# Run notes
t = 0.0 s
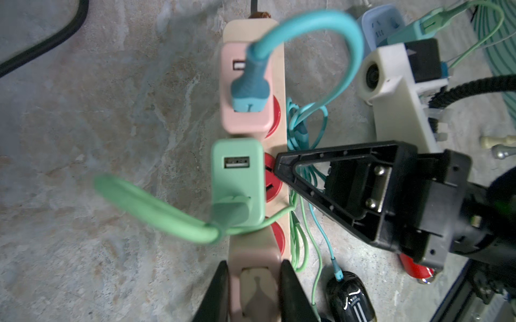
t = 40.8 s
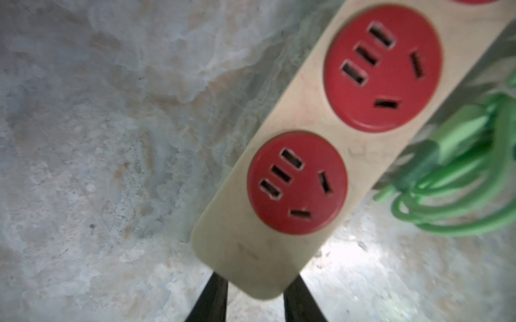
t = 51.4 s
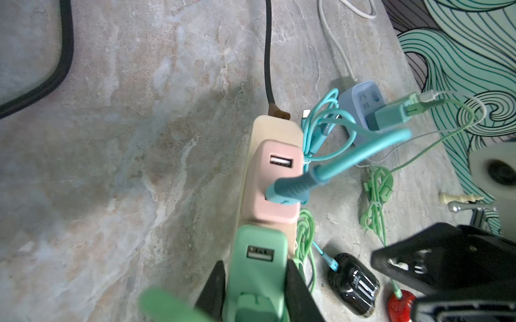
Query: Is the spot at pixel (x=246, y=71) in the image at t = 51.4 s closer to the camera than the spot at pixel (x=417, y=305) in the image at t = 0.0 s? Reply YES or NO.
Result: YES
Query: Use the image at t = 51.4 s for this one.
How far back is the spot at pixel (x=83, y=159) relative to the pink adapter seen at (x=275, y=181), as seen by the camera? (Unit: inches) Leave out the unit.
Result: 3
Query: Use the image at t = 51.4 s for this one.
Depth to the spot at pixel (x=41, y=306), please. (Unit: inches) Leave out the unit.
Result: 5
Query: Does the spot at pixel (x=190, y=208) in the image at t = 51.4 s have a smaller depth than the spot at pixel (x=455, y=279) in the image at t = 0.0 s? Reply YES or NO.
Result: YES
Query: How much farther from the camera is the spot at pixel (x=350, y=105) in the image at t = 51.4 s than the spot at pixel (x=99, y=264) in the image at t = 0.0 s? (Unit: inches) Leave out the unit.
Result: 4
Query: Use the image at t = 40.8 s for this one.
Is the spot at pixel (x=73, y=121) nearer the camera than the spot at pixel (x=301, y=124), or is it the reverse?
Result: spot at pixel (x=301, y=124)
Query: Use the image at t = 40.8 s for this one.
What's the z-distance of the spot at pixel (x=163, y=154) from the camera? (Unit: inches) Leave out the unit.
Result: 4
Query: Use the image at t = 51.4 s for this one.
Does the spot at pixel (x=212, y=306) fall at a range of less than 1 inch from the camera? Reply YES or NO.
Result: NO
